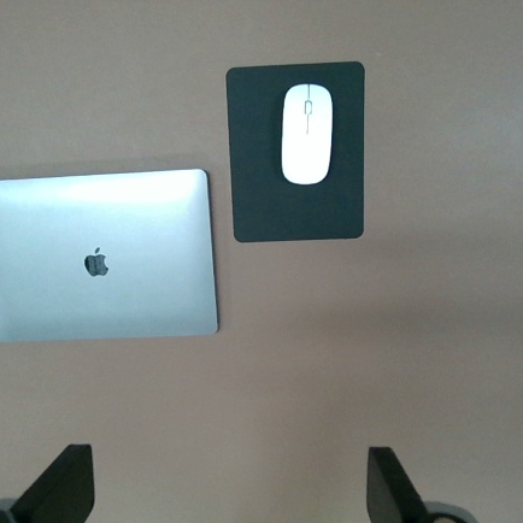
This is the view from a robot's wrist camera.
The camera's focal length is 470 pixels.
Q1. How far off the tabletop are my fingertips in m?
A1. 0.453 m

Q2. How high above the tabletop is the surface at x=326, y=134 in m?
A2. 0.017 m

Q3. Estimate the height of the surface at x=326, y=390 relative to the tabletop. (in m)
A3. 0.000 m

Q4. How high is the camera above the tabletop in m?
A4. 0.599 m

